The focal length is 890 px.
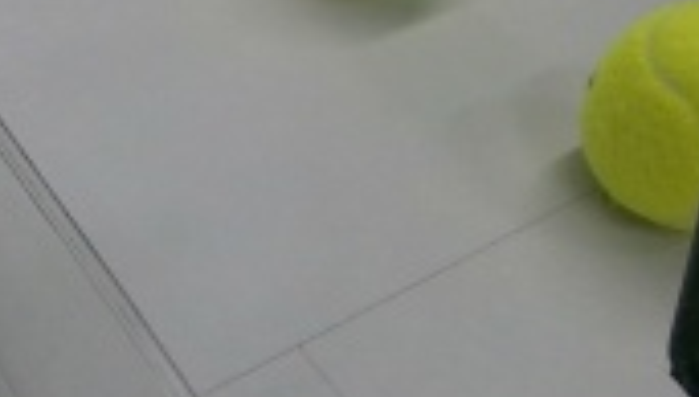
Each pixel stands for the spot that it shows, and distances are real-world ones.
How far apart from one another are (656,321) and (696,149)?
49 millimetres

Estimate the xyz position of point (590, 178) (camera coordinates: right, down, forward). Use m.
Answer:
(0.076, -0.006, 0.297)

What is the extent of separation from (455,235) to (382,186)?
0.027 metres

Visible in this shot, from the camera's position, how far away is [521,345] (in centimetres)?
24.0

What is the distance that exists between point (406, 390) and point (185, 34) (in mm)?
147

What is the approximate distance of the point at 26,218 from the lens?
0.466 ft

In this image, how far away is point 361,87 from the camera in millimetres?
301

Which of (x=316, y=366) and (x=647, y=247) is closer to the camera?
(x=316, y=366)

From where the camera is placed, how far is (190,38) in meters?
0.298

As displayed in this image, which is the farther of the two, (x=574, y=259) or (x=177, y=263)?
(x=574, y=259)

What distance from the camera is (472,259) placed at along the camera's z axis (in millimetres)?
258

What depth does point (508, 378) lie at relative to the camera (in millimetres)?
231

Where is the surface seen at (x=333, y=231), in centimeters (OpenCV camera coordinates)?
(-0.5, 1.0, 25.3)

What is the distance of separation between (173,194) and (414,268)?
71 mm

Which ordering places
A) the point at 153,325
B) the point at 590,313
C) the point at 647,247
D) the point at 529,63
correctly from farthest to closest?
1. the point at 529,63
2. the point at 647,247
3. the point at 590,313
4. the point at 153,325

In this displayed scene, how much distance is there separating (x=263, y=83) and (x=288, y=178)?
0.043 metres

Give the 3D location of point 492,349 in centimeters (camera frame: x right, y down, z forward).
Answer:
(3.7, 4.0, 23.7)

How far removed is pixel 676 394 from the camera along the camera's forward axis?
0.794 feet

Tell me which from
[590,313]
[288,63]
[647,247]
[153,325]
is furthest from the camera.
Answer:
[288,63]

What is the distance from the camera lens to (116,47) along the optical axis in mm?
287

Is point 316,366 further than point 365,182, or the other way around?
point 365,182

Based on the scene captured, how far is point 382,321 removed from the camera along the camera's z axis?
23.5cm

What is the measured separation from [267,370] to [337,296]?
3.1 centimetres
